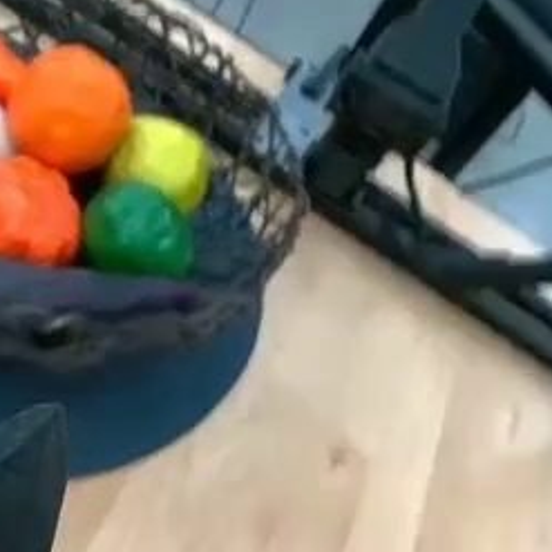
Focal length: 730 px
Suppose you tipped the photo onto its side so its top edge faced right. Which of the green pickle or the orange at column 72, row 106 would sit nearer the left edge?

the green pickle

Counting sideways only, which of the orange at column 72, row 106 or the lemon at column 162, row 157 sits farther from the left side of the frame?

the lemon

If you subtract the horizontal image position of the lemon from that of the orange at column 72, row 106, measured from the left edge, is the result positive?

no

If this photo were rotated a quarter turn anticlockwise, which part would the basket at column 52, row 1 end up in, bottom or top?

bottom

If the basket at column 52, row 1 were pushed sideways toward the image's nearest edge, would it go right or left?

left

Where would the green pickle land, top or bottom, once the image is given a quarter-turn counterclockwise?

bottom

